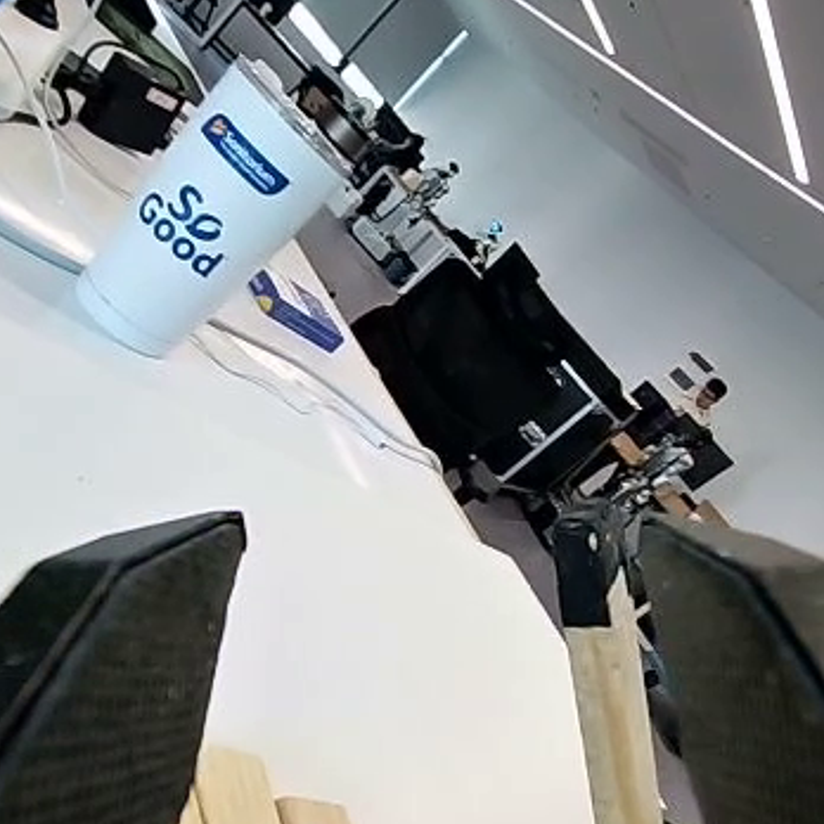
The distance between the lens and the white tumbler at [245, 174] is 402 millimetres.
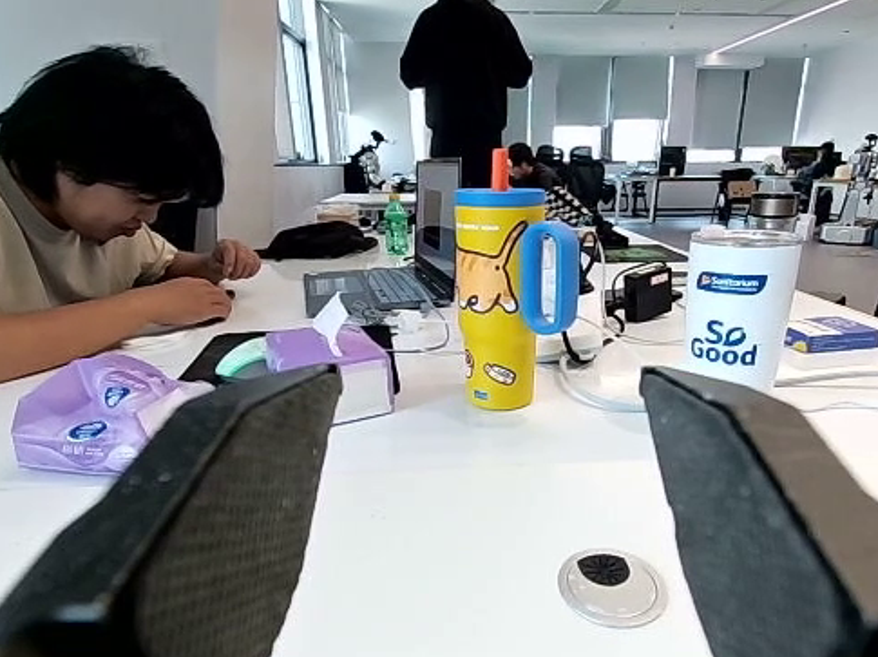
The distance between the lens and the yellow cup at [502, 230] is 485 millimetres.
